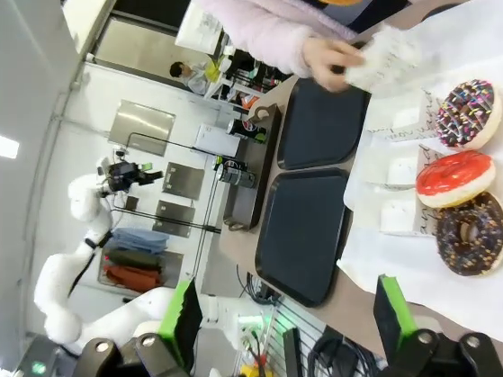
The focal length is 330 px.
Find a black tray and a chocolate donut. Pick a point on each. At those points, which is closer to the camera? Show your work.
Black tray: at (305, 217), depth: about 64.7 cm
Chocolate donut: at (472, 230), depth: about 29.2 cm
Comparison: 29.2 < 64.7
Closer: chocolate donut
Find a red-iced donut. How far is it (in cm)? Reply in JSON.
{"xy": [459, 176], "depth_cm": 27.2}
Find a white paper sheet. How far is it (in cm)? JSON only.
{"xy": [489, 40], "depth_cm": 30.9}
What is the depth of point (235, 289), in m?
3.23
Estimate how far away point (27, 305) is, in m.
3.39
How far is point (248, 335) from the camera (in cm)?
96.4
